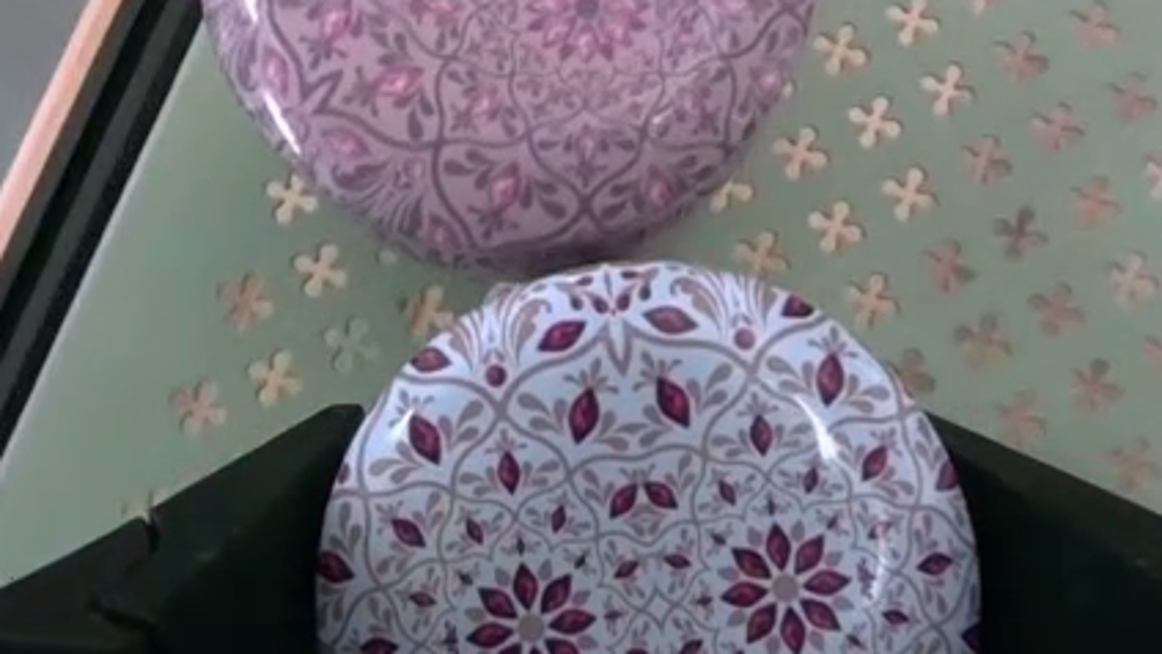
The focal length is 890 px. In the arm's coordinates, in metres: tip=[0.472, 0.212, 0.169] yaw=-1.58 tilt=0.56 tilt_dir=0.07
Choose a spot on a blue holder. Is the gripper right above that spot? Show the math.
Blue holder: at (649, 517)
Spot straight below the gripper: (631, 448)
Gap right in the image ≈ 0.001 m
Gap up in the image ≈ -0.007 m
Image right, in the arm's axes = (cos(yaw), sin(yaw)) = (cos(-1.58), sin(-1.58)) = (-0.009, -1.000)
Image up, in the arm's axes = (-sin(yaw), cos(yaw)) = (1.000, -0.009)
Move = gap right * image right + gap up * image up = 0.001 * (-0.009, -1.000) + (-0.007) * (1.000, -0.009) = (-0.007, -0.001) m
Target = tip + move = (0.472, 0.212) + (-0.007, -0.001) = (0.465, 0.211) m
Distance to move = sqrt((-0.007)^2 + (-0.001)^2) = 0.007 m
Lined up (within 0.02 m)? 0.007 < 0.02, so yes
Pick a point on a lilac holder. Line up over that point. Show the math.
Lilac holder: at (512, 9)
Spot straight below the gripper: (631, 448)
Gap right in the image ≈ -0.011 m
Gap up in the image ≈ 0.038 m
Image right, in the arm's axes = (cos(yaw), sin(yaw)) = (cos(-1.58), sin(-1.58)) = (-0.009, -1.000)
Image up, in the arm's axes = (-sin(yaw), cos(yaw)) = (1.000, -0.009)
Move = gap right * image right + gap up * image up = -0.011 * (-0.009, -1.000) + 0.038 * (1.000, -0.009) = (0.038, 0.011) m
Target = tip + move = (0.472, 0.212) + (0.038, 0.011) = (0.510, 0.223) m
Distance to move = sqrt(0.038^2 + 0.011^2) = 0.040 m
Already lined up (within 0.02 m)? 0.040 >= 0.02, so no
